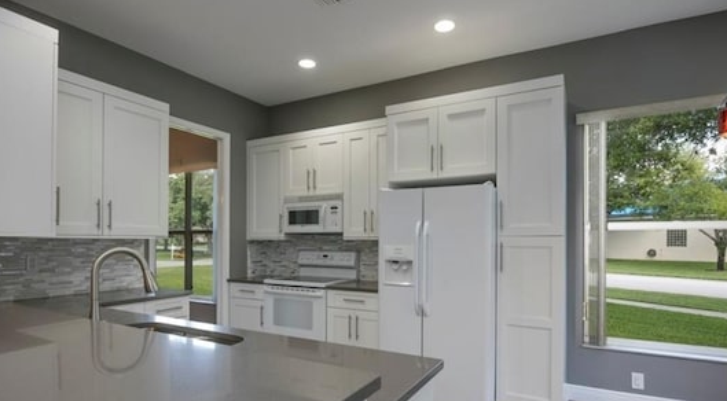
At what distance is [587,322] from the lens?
3.23 m

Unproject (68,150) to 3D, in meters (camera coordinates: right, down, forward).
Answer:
(-1.87, -0.32, 2.66)

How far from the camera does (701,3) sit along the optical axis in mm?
2709

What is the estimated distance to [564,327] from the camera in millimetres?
2819

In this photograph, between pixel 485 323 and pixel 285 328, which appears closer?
pixel 485 323

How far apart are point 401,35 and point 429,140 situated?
827 millimetres

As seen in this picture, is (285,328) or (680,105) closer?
(680,105)

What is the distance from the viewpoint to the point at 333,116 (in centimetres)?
445

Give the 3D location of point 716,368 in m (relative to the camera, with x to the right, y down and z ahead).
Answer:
(2.35, 1.12, 2.79)

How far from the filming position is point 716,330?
297cm

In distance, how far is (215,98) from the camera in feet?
13.8

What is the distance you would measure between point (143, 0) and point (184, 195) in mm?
3242

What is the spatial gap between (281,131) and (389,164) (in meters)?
1.85

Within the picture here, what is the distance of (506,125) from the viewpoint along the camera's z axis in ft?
9.91

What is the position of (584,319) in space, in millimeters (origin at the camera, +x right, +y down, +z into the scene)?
(1702, 914, 3228)

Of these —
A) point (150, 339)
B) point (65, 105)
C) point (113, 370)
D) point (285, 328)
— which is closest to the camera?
point (113, 370)

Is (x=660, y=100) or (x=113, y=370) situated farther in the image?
(x=660, y=100)

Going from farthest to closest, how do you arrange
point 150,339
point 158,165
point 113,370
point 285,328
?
point 285,328 → point 158,165 → point 150,339 → point 113,370

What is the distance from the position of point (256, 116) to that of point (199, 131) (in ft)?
2.73

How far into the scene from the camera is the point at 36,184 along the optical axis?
88.1 inches

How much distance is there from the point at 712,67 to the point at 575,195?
3.99 feet

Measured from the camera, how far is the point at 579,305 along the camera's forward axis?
3.23m

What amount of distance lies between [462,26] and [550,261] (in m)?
1.77
